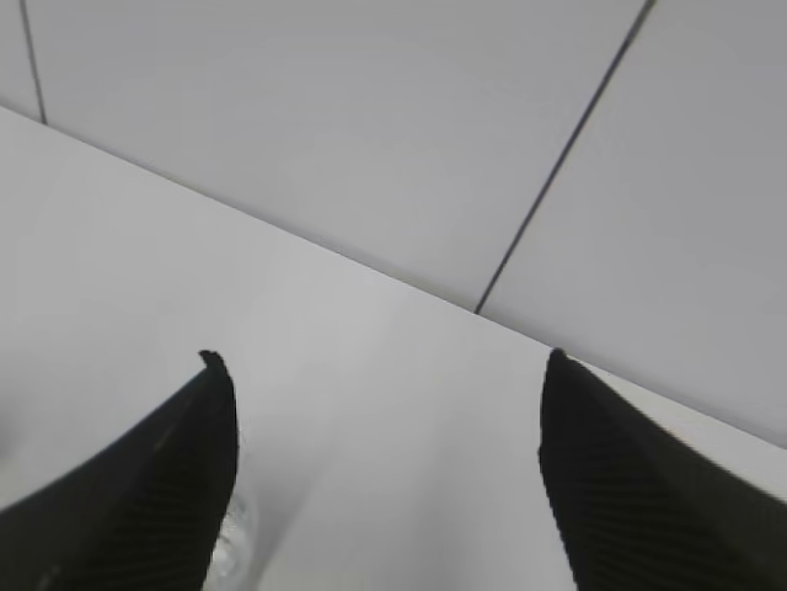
Query: If the end effector should aim straight at the bottle at (235, 542), what in-plane move is needed? Tell me briefly.
Result: Go 3.2 in to the left and 7.8 in down.
Query: How far forward along the approach axis does the bottle at (235, 542) sit relative to the gripper's fingertips? Tell me briefly.
Result: 5.7 in ahead.
